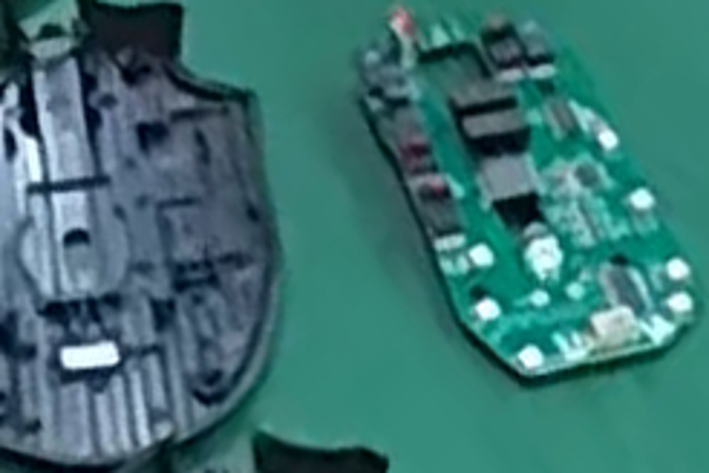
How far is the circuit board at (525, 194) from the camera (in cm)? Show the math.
Edges: (396, 8), (580, 371)
True size ≈ 8.1 cm
Apparent size = √((580 - 396)² + (371 - 8)²) = 407 px
Focal length ≈ 2110 px
Distance = focal length · true size / apparent size = 2110 · 8.1 / 407 = 42.0 cm
